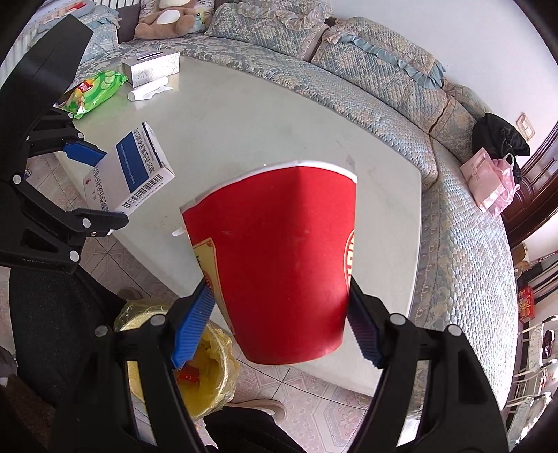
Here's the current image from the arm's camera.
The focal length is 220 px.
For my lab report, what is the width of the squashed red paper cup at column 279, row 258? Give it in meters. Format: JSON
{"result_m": 0.070}

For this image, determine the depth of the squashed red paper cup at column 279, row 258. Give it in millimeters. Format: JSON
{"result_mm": 86}

